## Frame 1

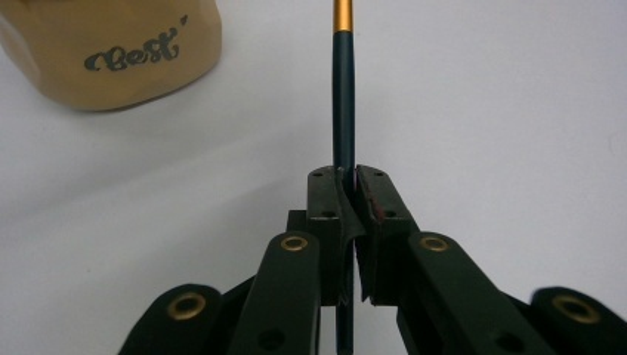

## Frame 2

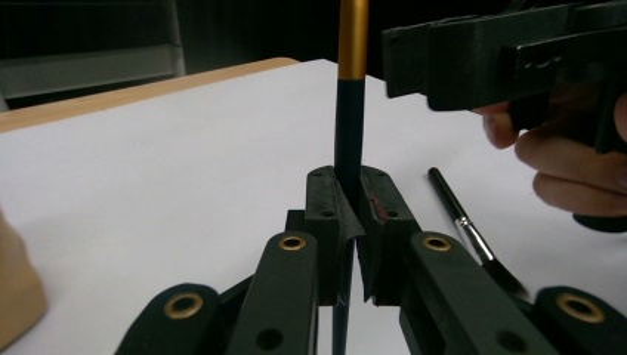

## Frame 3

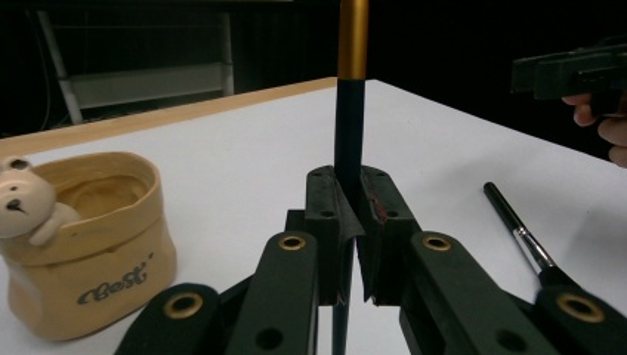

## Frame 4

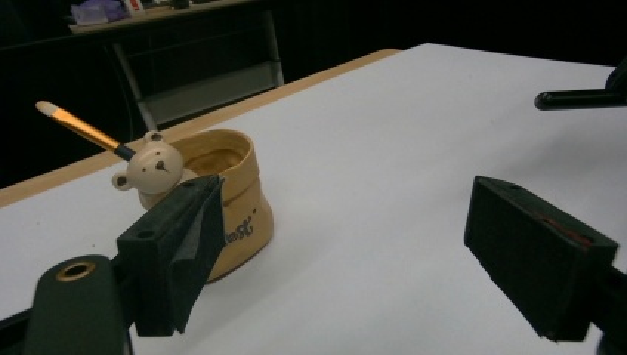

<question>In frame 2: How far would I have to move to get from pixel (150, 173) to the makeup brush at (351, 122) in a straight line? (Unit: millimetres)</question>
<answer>250</answer>
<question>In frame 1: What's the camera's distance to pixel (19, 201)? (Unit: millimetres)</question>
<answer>122</answer>
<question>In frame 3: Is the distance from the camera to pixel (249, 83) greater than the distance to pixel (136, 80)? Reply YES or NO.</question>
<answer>YES</answer>
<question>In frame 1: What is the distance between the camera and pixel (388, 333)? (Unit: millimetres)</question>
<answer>125</answer>
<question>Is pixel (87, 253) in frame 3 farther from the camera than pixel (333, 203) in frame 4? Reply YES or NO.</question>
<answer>NO</answer>
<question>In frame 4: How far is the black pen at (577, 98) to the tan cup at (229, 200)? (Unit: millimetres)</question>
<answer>222</answer>
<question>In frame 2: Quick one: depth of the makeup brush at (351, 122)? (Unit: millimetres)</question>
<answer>84</answer>
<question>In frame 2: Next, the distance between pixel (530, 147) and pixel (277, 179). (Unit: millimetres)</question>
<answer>194</answer>
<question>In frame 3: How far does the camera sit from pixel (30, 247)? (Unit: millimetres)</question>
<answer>138</answer>
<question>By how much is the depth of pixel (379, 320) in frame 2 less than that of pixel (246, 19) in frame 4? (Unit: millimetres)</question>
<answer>1493</answer>
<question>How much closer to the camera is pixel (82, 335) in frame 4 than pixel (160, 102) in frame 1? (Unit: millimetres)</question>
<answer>99</answer>
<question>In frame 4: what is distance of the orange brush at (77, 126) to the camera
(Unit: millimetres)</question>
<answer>181</answer>
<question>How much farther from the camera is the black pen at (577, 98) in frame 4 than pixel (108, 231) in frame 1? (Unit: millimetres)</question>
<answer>73</answer>
